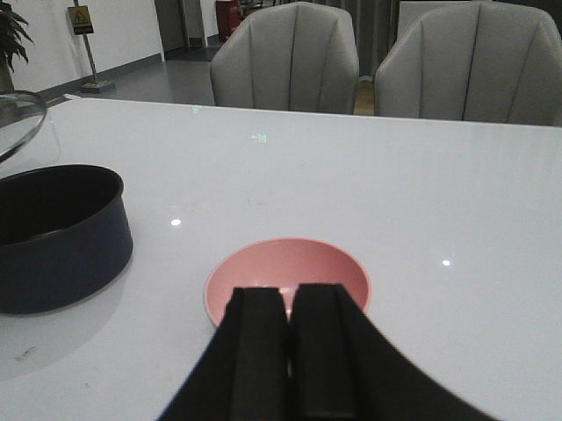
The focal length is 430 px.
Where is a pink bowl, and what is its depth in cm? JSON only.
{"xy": [282, 263], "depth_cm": 40.9}
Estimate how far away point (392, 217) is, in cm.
54.0
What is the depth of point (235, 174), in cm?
67.0
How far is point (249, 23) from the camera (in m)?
1.367
